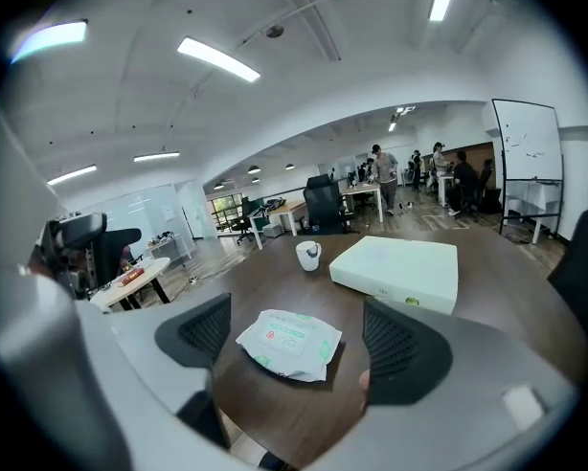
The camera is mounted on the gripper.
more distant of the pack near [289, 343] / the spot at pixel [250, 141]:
the spot at pixel [250, 141]
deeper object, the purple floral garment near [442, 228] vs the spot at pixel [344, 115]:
not found
